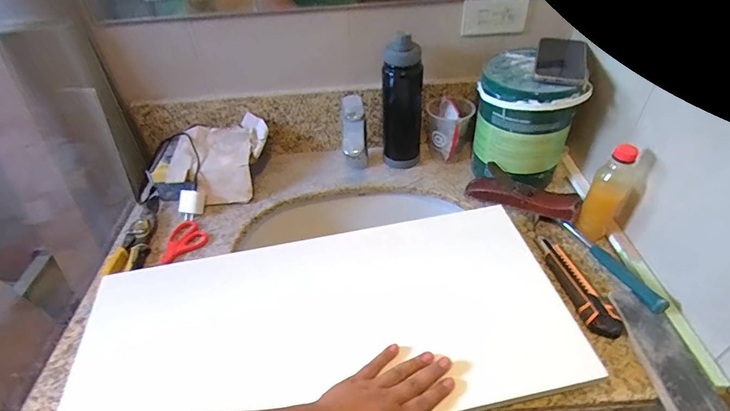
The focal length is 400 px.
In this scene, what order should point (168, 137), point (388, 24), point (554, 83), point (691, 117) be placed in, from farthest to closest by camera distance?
point (168, 137), point (388, 24), point (554, 83), point (691, 117)

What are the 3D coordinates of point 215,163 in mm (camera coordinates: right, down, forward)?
(-299, -84, 800)

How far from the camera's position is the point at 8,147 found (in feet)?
2.806

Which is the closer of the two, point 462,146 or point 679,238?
point 679,238

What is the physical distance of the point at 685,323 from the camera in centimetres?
54.3

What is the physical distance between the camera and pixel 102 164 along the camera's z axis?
0.841 meters

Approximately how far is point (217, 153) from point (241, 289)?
304 millimetres

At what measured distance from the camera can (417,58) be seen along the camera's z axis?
2.390ft

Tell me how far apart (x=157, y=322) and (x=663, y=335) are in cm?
73.0

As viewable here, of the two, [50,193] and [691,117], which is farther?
[50,193]

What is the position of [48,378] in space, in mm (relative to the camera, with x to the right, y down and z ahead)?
(-449, 245, 566)

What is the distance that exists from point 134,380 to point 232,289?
0.609ft

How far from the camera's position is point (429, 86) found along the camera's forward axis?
32.87 inches

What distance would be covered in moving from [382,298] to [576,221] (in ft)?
1.191

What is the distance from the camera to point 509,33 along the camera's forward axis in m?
0.782

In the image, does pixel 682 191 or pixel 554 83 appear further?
pixel 554 83

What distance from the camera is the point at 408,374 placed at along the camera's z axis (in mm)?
484

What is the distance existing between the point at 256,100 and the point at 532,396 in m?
0.715

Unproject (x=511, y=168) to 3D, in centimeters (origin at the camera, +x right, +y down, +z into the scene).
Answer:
(27.7, -6.9, 75.8)

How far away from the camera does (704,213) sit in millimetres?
554

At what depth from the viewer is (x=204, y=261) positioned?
65.4cm

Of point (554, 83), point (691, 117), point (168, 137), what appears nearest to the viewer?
point (691, 117)

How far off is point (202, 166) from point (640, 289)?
78.2 cm
